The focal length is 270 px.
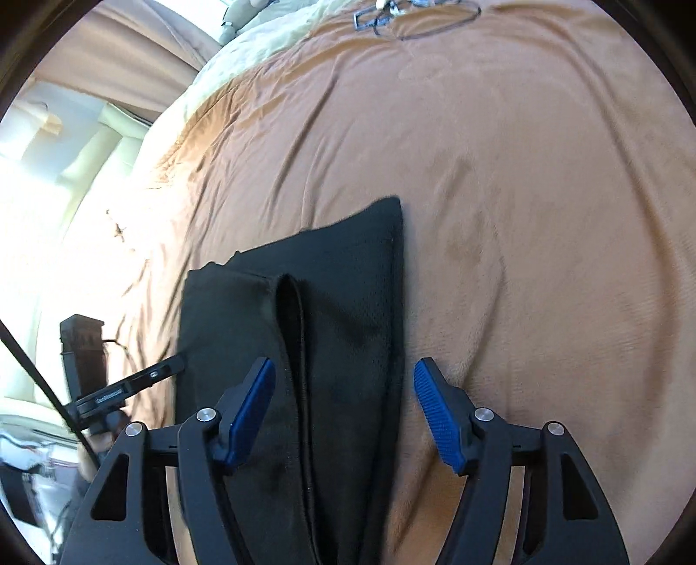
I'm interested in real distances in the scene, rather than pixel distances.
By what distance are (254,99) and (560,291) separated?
1.828 feet

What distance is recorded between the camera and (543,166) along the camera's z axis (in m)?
0.097

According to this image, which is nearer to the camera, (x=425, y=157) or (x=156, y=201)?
(x=425, y=157)

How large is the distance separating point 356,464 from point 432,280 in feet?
0.321

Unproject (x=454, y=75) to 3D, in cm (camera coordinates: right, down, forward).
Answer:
(8.1, -16.6, 14.6)

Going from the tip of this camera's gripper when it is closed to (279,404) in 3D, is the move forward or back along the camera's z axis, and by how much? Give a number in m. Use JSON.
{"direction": "forward", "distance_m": 0.030}

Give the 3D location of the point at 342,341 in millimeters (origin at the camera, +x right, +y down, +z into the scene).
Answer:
(-2, 25, 145)

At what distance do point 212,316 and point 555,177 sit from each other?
0.265m

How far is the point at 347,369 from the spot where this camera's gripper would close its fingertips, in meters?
0.010

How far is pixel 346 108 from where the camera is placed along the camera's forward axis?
0.213 meters

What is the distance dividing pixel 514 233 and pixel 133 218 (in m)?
1.030

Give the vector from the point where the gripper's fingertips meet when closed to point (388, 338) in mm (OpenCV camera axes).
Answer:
(18, -16, 0)

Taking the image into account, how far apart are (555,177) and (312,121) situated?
237mm

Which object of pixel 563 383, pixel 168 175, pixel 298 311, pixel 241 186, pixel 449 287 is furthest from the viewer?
pixel 168 175

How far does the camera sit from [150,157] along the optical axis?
2.541 feet

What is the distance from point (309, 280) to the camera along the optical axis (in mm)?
171

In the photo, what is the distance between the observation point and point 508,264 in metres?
0.100

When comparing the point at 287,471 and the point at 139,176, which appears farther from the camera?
the point at 139,176

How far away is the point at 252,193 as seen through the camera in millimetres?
271

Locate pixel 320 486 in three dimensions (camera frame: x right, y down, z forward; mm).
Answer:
(-15, 107, 126)

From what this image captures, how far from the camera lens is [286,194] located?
8.75 inches

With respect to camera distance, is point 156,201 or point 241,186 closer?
point 241,186

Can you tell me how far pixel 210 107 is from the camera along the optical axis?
553 millimetres

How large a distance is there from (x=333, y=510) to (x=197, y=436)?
4.02 inches

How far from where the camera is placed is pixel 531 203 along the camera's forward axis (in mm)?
98

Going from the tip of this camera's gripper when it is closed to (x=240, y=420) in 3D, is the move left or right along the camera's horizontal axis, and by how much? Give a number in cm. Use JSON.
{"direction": "left", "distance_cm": 3.4}

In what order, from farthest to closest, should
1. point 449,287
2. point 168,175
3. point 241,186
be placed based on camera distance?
1. point 168,175
2. point 241,186
3. point 449,287
